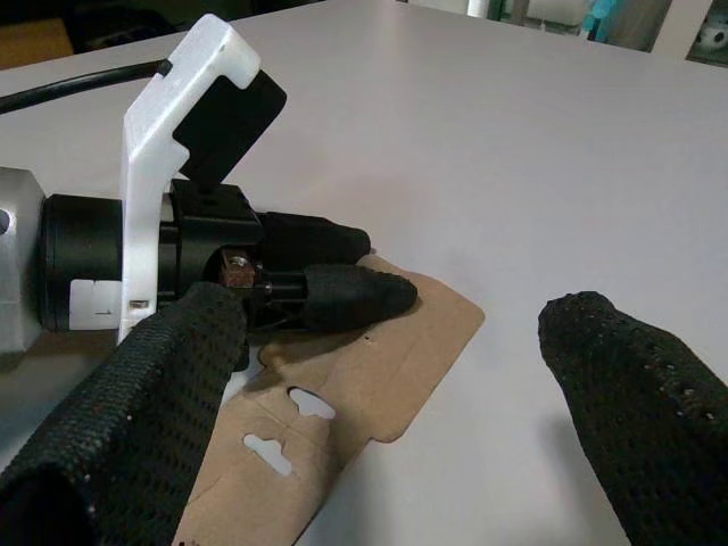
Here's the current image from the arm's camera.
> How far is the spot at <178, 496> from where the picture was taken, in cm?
6.9 cm
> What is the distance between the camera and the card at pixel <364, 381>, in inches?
7.4 in
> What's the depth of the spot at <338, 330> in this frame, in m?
0.199 m
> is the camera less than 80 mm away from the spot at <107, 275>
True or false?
false
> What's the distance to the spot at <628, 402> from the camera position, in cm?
7.1 cm
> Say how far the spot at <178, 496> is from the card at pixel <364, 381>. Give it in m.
0.124 m
